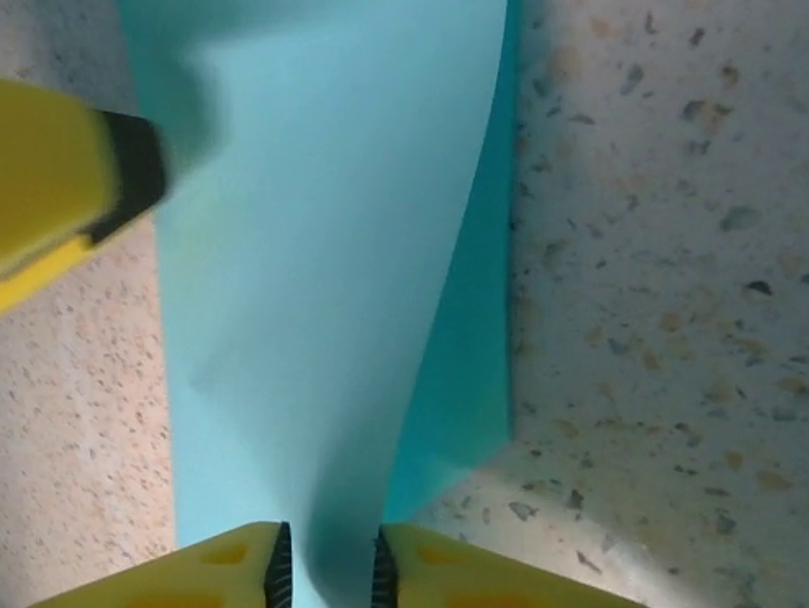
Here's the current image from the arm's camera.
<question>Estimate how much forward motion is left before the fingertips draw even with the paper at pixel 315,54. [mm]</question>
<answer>~51 mm</answer>
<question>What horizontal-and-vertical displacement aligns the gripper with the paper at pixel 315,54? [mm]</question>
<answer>left 2 mm and up 64 mm</answer>
